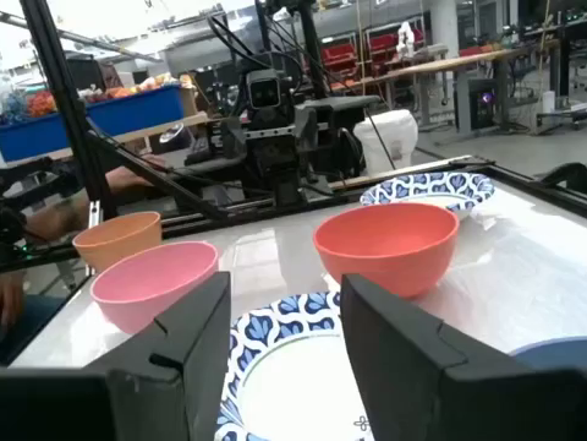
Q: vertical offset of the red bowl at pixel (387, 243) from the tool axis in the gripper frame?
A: Down: 0.147 metres
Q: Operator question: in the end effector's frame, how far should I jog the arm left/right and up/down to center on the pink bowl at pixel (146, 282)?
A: Left: 0.144 metres, down: 0.202 metres
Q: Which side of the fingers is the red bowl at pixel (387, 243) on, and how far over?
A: Right: 0.168 metres
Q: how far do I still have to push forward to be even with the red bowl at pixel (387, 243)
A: About 0.365 metres
